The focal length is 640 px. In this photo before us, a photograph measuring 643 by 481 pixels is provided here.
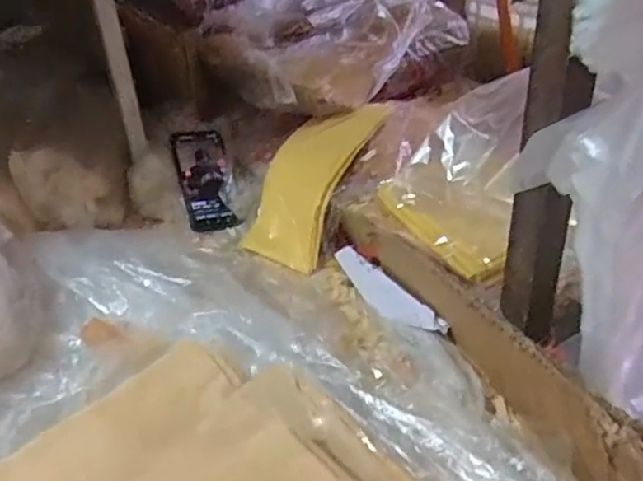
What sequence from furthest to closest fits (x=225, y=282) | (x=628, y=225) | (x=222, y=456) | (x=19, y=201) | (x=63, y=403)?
1. (x=19, y=201)
2. (x=225, y=282)
3. (x=63, y=403)
4. (x=222, y=456)
5. (x=628, y=225)

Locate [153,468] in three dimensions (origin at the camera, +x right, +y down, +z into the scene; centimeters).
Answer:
(-15.1, 20.5, 58.0)

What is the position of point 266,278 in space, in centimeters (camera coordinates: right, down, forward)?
(-6.4, 4.4, 74.7)

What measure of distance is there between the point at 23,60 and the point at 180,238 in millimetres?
523

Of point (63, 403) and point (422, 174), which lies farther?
point (422, 174)

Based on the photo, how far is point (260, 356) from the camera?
2.181 ft

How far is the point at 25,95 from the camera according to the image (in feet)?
3.369

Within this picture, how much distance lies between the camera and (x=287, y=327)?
26.64 inches

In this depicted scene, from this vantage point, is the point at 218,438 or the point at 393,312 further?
the point at 393,312

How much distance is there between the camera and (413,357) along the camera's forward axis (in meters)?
0.685

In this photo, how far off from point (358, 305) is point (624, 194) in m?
0.405

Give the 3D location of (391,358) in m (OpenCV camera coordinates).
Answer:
(0.075, 0.127, 0.693)

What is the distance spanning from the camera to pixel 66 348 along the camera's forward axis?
68.4 cm

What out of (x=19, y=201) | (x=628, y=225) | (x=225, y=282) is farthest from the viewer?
(x=19, y=201)

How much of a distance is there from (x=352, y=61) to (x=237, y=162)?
221mm

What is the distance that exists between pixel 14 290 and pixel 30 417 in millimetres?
148

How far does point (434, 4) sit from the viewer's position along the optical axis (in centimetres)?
110.6

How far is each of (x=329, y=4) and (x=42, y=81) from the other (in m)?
0.487

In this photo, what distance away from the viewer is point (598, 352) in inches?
19.72

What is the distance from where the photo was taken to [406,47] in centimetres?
103.2

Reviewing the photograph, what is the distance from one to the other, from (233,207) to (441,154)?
1.010 feet

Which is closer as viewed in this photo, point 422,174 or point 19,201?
point 422,174

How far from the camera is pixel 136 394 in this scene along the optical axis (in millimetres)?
624
